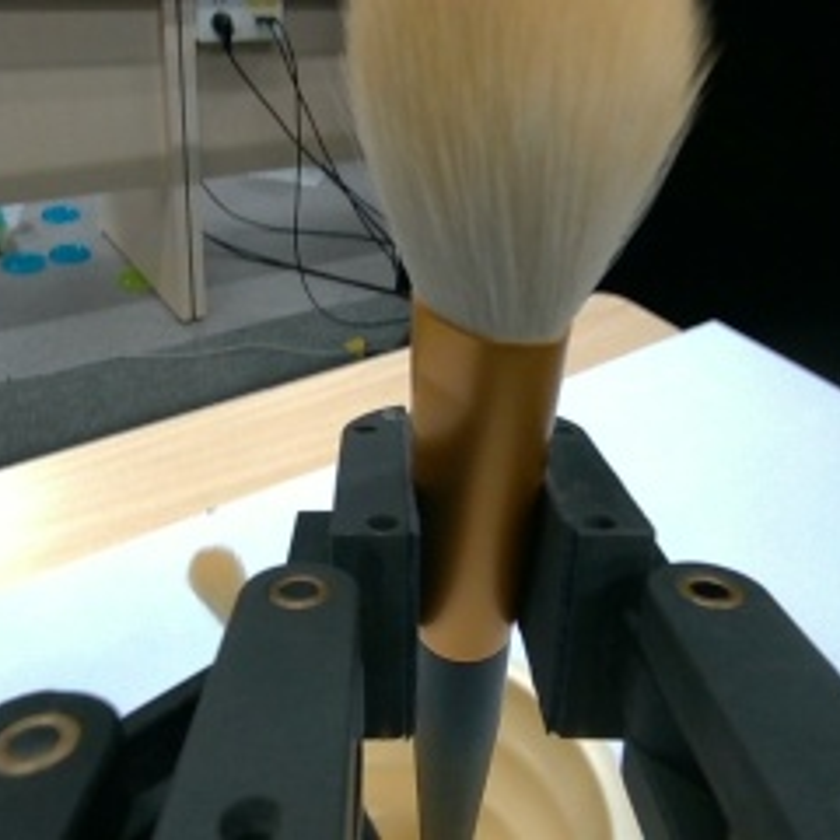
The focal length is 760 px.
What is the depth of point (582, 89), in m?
0.063
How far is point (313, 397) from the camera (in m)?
0.461
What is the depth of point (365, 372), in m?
0.491
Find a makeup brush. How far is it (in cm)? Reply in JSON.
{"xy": [523, 96], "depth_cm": 6.3}
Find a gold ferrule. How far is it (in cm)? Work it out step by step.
Pixel: (484, 383)
Edges: (414, 478), (536, 495)
Apparent size = √((536 - 414)² + (495 - 478)²) = 123 px
Physical size ≈ 1.4 cm
Depth = focal length · physical size / apparent size = 760 · 1.4 / 123 = 8.7 cm
